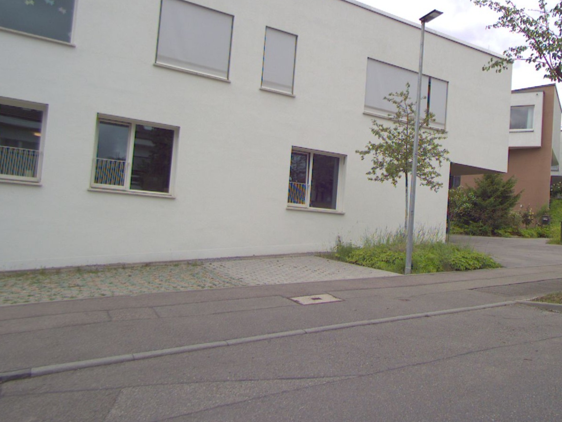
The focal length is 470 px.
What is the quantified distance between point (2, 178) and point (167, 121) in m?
4.01

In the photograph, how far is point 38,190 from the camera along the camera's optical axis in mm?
11708

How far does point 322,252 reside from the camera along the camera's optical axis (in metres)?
13.8

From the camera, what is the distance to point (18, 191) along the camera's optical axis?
1152 cm

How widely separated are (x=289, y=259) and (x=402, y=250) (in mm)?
2933

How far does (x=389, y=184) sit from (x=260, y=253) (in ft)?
18.6

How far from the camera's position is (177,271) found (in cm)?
1041

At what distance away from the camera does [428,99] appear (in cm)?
1706

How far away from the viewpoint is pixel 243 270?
10.3m

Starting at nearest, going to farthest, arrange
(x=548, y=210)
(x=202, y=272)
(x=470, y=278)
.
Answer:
(x=470, y=278)
(x=202, y=272)
(x=548, y=210)

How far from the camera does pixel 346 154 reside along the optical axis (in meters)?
15.4

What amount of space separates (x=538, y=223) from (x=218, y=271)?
76.5ft

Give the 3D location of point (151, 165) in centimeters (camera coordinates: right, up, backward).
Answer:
(-978, 336, -3667)

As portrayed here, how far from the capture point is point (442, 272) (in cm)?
1022

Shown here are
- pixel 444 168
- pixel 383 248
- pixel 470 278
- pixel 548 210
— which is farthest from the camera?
pixel 548 210

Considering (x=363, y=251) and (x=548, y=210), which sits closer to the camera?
(x=363, y=251)

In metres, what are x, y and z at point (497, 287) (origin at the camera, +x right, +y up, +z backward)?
(4.04, -1.38, -8.44)

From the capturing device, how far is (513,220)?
25.5m

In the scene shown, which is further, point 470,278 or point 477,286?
point 470,278

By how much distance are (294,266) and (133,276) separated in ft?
11.7

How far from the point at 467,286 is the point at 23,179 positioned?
10.2m

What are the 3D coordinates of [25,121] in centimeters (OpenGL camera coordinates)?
(-1773, 606, -3424)

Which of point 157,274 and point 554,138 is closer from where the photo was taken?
point 157,274
